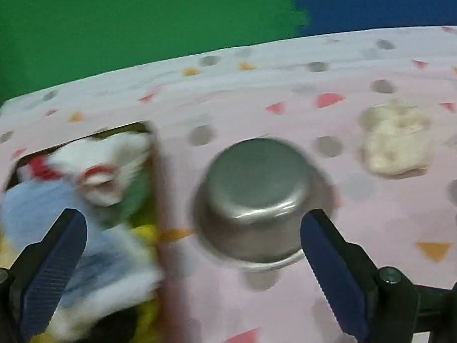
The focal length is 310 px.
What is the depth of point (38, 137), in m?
0.439
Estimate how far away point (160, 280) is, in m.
0.171
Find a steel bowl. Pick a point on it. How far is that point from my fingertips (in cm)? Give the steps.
Where the fingertips would meet: pixel (193, 209), depth: about 13.1 cm
Steel bowl: pixel (257, 190), depth: about 22.5 cm
Forward = object depth - fingertip depth = 22.5 - 13.1 = 9.4 cm
Right of the fingertips: about 4.9 cm
Down from the fingertips: about 1.1 cm
Total distance = sqrt(forward^2 + right^2 + down^2) = sqrt(9.4^2 + 4.9^2 + 1.1^2) = 10.7 cm
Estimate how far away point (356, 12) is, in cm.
45.2
